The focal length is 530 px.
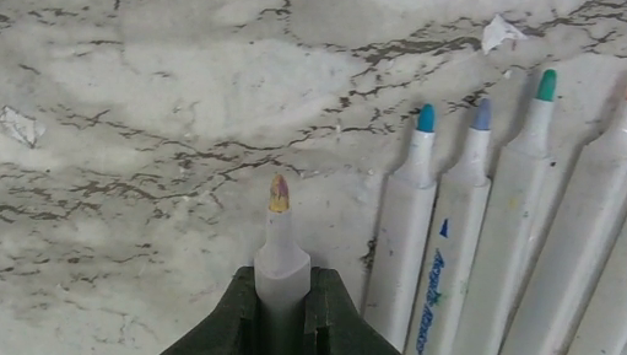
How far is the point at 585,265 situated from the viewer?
0.138 meters

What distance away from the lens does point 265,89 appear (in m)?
0.136

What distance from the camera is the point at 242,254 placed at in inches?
5.91

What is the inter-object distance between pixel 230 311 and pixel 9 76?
0.084m

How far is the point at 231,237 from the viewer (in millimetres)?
148

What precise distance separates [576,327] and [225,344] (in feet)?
0.384

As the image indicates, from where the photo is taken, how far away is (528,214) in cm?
13.4

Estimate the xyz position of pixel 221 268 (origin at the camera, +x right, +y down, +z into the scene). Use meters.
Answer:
(-0.026, 0.026, 0.151)

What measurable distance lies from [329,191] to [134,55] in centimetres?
6.0

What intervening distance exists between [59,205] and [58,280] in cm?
2.4

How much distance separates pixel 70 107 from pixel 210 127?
0.036 m

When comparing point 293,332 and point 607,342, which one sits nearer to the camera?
point 293,332

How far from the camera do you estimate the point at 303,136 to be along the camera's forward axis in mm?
140

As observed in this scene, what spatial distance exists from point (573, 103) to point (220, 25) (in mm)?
91

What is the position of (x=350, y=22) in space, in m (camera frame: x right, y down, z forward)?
(0.009, -0.037, 0.131)

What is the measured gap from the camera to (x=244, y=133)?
139 millimetres

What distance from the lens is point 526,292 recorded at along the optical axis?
0.480 ft

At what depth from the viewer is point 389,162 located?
143 millimetres

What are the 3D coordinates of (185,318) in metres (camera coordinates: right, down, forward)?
(-0.038, 0.042, 0.156)
